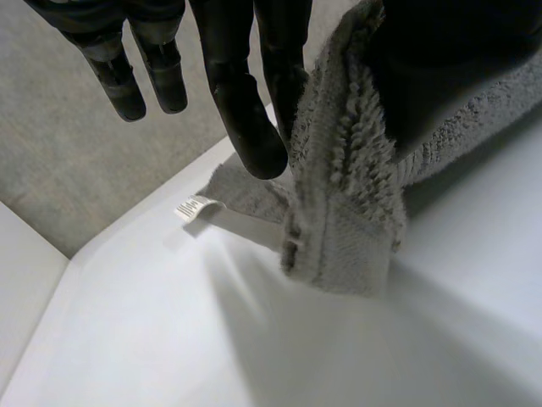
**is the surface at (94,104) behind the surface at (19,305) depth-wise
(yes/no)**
yes

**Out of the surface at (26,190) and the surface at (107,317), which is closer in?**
the surface at (107,317)

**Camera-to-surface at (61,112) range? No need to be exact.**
roughly 58 cm

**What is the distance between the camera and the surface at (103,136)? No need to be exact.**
roughly 61 cm

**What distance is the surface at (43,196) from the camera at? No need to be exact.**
roughly 60 cm

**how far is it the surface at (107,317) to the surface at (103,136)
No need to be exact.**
roughly 40 cm

